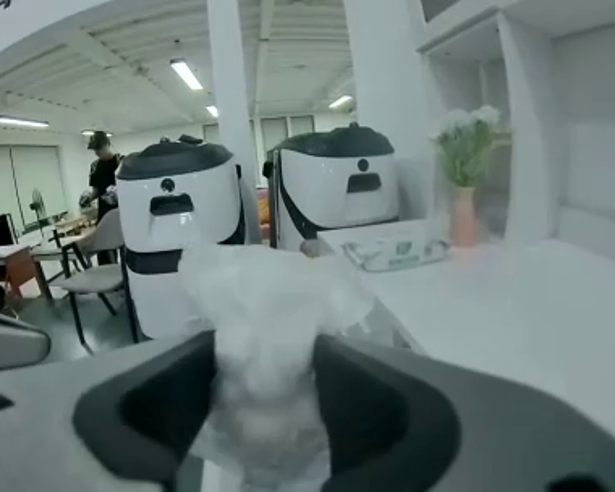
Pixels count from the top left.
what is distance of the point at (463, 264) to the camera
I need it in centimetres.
43.4
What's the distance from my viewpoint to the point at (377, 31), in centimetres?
108.1
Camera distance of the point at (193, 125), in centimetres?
358.7
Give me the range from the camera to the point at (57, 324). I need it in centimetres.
125.5
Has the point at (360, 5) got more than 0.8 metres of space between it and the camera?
yes
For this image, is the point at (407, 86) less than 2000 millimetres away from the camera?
yes
